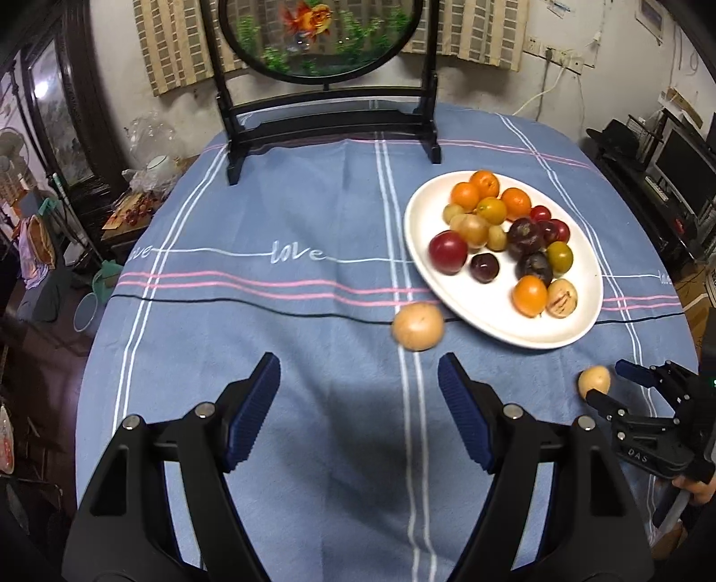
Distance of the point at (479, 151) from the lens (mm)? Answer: The camera is 414 millimeters from the point at (479, 151).
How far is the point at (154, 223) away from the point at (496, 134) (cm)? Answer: That's roughly 63.9 centimeters.
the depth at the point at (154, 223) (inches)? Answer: The depth is 12.9 inches.
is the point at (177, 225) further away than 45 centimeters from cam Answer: No.
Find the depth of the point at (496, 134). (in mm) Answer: 446 millimeters from the camera.
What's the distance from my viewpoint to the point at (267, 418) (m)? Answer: Maybe 0.201 meters.
